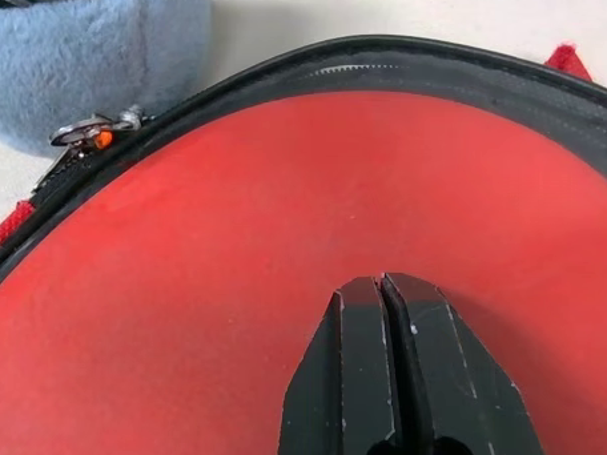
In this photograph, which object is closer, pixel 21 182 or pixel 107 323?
pixel 107 323

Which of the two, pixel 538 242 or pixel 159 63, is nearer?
pixel 538 242

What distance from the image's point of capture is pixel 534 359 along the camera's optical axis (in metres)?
0.095

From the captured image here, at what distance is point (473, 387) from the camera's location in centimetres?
6.6

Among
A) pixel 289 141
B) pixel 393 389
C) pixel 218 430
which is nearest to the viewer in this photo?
pixel 393 389

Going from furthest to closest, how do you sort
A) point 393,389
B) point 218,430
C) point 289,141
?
point 289,141
point 218,430
point 393,389

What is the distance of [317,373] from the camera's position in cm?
7.0

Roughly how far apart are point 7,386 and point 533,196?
11.9cm

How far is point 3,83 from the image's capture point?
0.136 metres

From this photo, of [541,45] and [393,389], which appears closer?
[393,389]

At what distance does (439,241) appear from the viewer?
4.36 inches

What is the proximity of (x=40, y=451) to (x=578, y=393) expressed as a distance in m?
0.101

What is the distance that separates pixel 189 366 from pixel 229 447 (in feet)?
0.060

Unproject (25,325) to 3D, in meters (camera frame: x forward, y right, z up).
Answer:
(0.117, -0.061, -0.022)

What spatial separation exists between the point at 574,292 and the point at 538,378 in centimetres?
1.9

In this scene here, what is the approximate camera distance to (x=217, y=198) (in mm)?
126

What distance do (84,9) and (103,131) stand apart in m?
0.030

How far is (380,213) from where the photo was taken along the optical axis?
117mm

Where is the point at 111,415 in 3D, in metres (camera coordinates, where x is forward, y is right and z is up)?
(0.103, -0.038, -0.037)

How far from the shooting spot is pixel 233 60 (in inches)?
6.82

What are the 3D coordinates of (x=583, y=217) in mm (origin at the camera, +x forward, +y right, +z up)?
(109, 59, 2)

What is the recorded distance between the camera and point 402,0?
0.179 meters

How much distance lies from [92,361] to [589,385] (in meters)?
0.096
